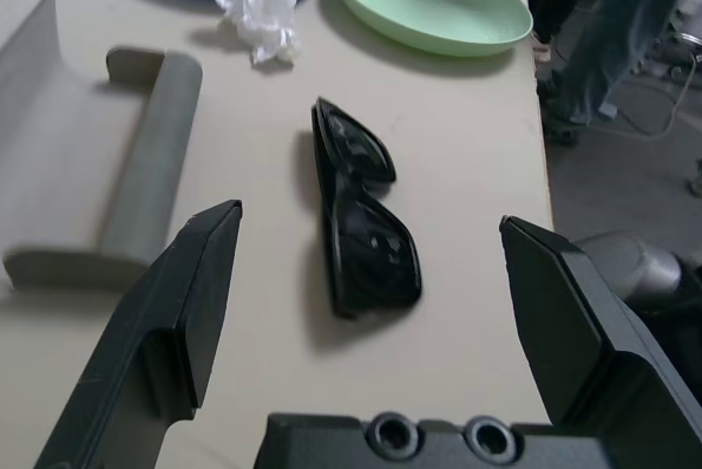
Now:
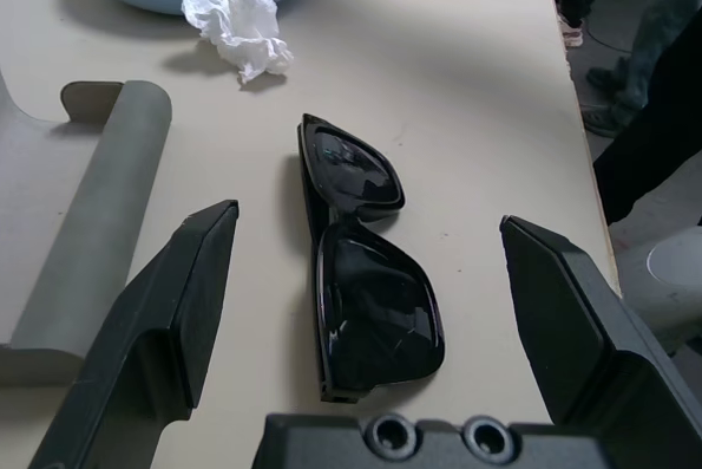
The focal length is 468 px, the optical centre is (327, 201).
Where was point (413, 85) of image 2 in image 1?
[406, 83]
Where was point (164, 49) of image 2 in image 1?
[188, 24]
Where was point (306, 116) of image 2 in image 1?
[320, 99]
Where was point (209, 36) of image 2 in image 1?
[231, 16]
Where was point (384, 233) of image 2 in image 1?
[381, 200]
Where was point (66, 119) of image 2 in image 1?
[106, 77]
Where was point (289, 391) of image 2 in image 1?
[303, 312]
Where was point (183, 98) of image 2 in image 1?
[209, 72]
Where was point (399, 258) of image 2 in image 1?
[392, 220]
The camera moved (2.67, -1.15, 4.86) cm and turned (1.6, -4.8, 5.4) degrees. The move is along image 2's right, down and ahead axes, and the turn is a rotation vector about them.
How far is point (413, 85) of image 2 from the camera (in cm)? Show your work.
In image 1: (406, 83)
Lens distortion: small
With the camera's turn undone = (406, 83) rotated by (-1.6, 4.8, -5.4) degrees = (435, 86)
Shift in x = 435 − 413 = 22 px
Pixels from centre = 435 − 327 = 108 px
Depth = (focal length × move right − pixels from centre × move ahead) ÷ shift = (468 × 2.67 − 108 × 4.86) ÷ 22 = (1249.56 − 524.88) ÷ 22 = 724.68 ÷ 22 = 32.9 cm
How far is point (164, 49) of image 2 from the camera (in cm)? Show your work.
In image 1: (188, 24)
Lens distortion: small
With the camera's turn undone = (188, 24) rotated by (-1.6, 4.8, -5.4) degrees = (216, 54)
Shift in x = 216 − 164 = 52 px
Pixels from centre = 216 − 327 = -111 px
Depth = (focal length × move right − pixels from centre × move ahead) ÷ shift = (468 × 2.67 − (-111) × 4.86) ÷ 52 = (1249.56 − (-539.46)) ÷ 52 = 1789.02 ÷ 52 = 34.4 cm
